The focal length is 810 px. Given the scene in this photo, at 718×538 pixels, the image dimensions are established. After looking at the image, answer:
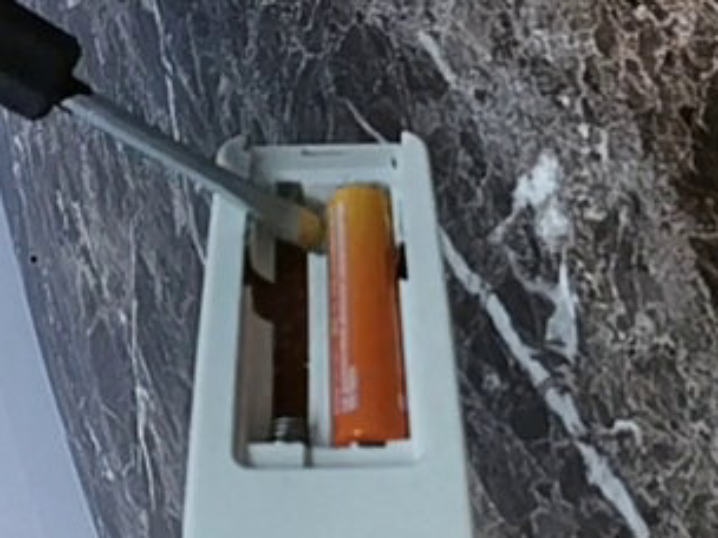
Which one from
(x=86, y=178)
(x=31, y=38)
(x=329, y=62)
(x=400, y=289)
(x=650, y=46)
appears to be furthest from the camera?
(x=86, y=178)

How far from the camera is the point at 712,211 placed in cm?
13.7

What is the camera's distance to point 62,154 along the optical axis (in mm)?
454

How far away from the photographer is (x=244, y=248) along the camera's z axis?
0.392 feet

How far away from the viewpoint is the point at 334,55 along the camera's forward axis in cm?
22.0

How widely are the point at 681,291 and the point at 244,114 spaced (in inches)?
6.53

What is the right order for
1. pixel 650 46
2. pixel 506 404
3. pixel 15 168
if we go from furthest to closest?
pixel 15 168 → pixel 506 404 → pixel 650 46

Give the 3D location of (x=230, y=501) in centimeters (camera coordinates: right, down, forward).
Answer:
(-1.5, 2.8, 9.4)

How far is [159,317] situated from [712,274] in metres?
0.275

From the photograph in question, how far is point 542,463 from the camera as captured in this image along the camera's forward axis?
18.4 cm

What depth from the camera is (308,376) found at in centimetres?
11.3

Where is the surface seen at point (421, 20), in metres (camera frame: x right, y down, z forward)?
(0.015, -0.060, 0.189)

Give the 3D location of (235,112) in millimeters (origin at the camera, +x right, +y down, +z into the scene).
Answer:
(-42, -54, 271)

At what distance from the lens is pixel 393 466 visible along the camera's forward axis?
0.098 meters

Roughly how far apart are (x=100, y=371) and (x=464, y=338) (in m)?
0.328

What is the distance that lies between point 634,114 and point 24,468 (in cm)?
57.2

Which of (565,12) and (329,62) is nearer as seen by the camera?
(565,12)

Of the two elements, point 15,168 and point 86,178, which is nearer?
point 86,178

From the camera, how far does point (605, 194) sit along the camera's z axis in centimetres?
15.6

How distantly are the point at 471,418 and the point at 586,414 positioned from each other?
38 millimetres

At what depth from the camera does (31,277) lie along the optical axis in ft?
1.887

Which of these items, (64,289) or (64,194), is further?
(64,289)

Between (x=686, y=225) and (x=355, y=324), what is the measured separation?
0.228 ft
